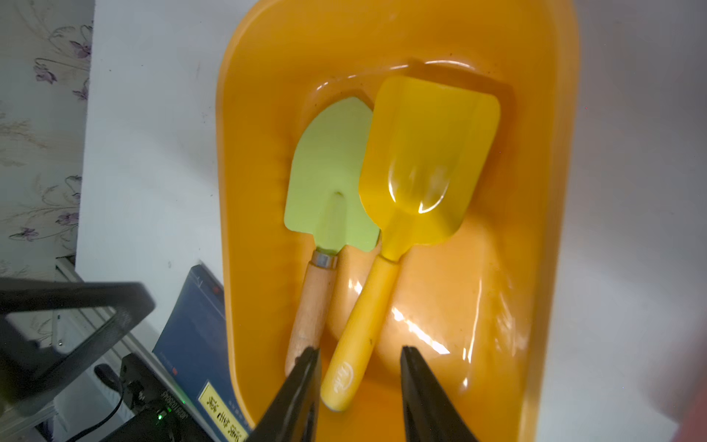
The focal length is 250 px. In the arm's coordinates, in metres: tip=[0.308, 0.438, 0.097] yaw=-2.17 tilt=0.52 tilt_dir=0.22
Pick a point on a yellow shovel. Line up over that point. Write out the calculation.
Yellow shovel: pixel (428, 153)
Where the gripper would land: (401, 285)
Error right in the image: about 0.017 m
Error up in the image: about 0.080 m
Image right, in the arm's axes = (cos(yaw), sin(yaw)) = (cos(-2.17), sin(-2.17)) = (-0.564, -0.826)
Image up, in the arm's axes = (-sin(yaw), cos(yaw)) = (0.826, -0.564)
Move = error right * image right + error up * image up = 0.017 * (-0.564, -0.826) + 0.080 * (0.826, -0.564) = (0.056, -0.059) m
Goal = tip + move = (0.308, 0.438) + (0.056, -0.059) = (0.364, 0.379) m
Distance to move = sqrt(0.056^2 + (-0.059)^2) = 0.081 m
Already lined up (within 0.02 m)? 0.081 >= 0.02, so no
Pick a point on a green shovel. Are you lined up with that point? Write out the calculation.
Green shovel: pixel (329, 172)
Where the gripper would land: (401, 285)
Error right in the image: about -0.052 m
Error up in the image: about 0.072 m
Image right, in the arm's axes = (cos(yaw), sin(yaw)) = (cos(-2.17), sin(-2.17)) = (-0.564, -0.826)
Image up, in the arm's axes = (-sin(yaw), cos(yaw)) = (0.826, -0.564)
Move = error right * image right + error up * image up = -0.052 * (-0.564, -0.826) + 0.072 * (0.826, -0.564) = (0.089, 0.002) m
Goal = tip + move = (0.308, 0.438) + (0.089, 0.002) = (0.397, 0.440) m
Distance to move = sqrt(0.089^2 + 0.002^2) = 0.089 m
Lined up (within 0.02 m)? 0.089 >= 0.02, so no
